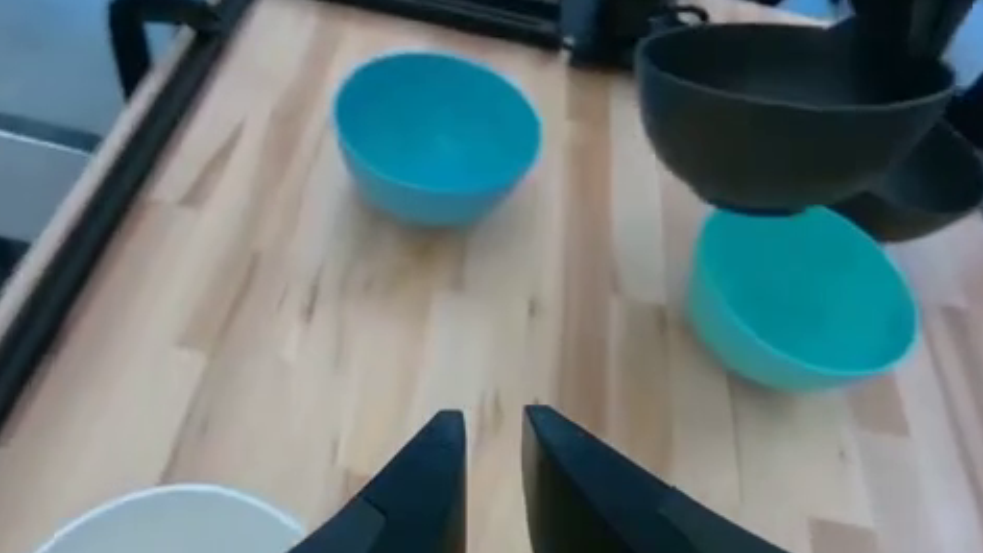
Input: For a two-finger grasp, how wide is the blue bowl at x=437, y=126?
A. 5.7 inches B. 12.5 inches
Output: A
